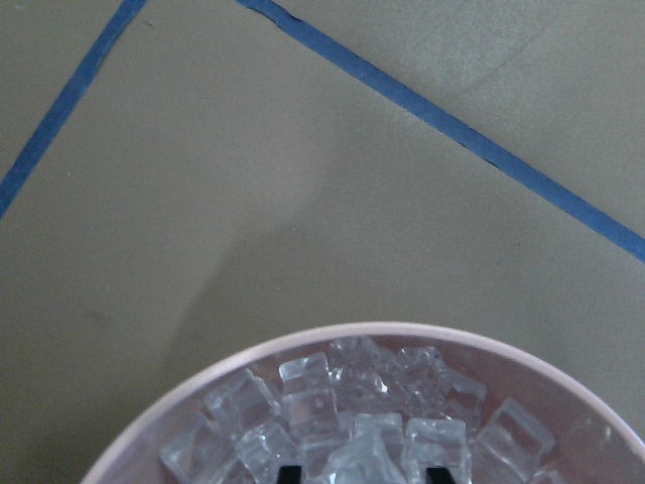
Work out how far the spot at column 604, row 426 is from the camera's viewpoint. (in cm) 14.6
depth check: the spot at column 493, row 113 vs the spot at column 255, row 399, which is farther spot at column 493, row 113
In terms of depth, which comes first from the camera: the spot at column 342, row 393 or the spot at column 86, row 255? spot at column 342, row 393
